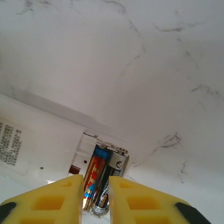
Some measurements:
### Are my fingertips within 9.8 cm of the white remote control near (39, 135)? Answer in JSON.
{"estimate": true}

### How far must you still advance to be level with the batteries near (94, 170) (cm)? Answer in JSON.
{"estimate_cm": 2.1}

